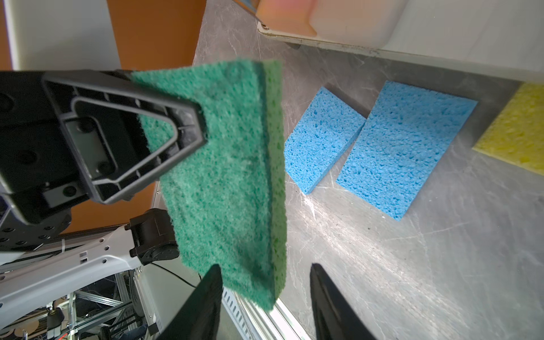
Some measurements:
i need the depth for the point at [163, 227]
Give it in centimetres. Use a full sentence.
From where the picture was taken, the point at [163, 227] is about 36.0 centimetres away.
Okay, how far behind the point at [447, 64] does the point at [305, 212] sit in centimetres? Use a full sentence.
The point at [305, 212] sits deeper in the scene than the point at [447, 64], by 14.1 centimetres.
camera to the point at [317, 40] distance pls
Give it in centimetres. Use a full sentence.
The distance between the camera and the point at [317, 40] comes out to 20.9 centimetres.
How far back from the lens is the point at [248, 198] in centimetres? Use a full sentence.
The distance from the camera to the point at [248, 198] is 9.1 centimetres.
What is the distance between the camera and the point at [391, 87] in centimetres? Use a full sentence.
The point at [391, 87] has a depth from the camera of 20.3 centimetres.
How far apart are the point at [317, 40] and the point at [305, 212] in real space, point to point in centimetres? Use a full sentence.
Measured point to point, the point at [317, 40] and the point at [305, 212] are 21.0 centimetres apart.
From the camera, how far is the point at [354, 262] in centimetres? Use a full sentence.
From the viewpoint of this photo, the point at [354, 262] is 24.1 centimetres away.
